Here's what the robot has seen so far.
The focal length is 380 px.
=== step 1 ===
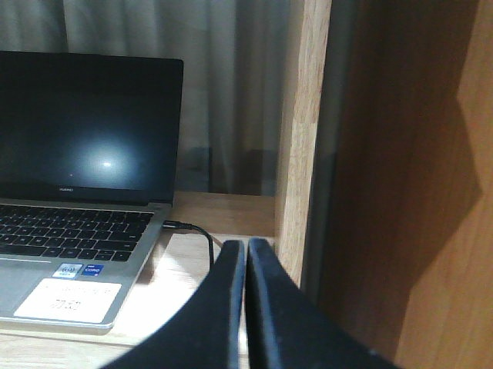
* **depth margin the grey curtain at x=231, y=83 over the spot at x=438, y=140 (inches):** 9.8
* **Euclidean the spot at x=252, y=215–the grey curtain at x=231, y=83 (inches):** 9.5
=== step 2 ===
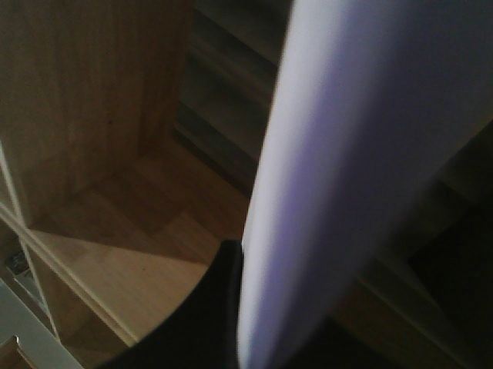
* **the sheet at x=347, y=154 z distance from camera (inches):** 1.7
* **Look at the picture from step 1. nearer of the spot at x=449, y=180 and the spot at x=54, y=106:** spot at x=449, y=180
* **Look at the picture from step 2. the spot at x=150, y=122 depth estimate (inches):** 25.3
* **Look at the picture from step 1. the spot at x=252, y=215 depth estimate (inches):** 21.6
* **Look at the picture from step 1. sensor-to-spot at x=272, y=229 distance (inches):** 20.1
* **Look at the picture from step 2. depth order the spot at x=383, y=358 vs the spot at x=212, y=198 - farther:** spot at x=212, y=198
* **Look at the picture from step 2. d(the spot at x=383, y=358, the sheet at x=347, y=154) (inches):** 1.6
